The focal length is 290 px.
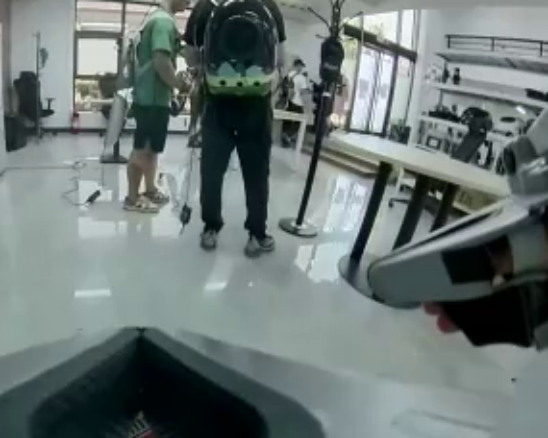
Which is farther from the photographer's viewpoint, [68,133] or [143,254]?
[68,133]

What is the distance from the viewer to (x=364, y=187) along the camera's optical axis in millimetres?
3906

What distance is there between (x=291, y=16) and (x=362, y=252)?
4427 mm

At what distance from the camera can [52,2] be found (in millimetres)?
2853

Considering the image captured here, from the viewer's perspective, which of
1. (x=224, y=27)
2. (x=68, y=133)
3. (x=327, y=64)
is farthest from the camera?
(x=68, y=133)

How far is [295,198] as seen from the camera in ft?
9.374

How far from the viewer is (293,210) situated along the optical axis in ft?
8.399

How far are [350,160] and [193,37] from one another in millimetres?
4072

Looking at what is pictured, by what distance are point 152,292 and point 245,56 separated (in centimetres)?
107.2

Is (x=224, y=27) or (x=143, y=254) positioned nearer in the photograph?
(x=224, y=27)

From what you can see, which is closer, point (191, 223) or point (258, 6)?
point (258, 6)

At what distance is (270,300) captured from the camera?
4.565ft

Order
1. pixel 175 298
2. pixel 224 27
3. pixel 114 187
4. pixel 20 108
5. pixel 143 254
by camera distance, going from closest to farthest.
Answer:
pixel 224 27 < pixel 175 298 < pixel 143 254 < pixel 114 187 < pixel 20 108

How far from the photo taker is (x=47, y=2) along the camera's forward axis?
279.8 cm

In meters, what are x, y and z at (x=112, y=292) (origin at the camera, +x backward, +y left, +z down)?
(-1.093, 0.660, 0.336)

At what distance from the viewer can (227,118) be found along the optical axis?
138.8 cm

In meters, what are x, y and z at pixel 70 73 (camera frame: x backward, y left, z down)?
(-3.494, 3.054, -2.395)

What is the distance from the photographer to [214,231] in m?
1.656

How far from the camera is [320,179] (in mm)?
3781

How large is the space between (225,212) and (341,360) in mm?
1370

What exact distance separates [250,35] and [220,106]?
1.348 feet

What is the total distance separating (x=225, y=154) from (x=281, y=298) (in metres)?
0.766

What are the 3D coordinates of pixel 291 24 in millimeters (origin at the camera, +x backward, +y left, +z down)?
(-4623, -522, -3266)
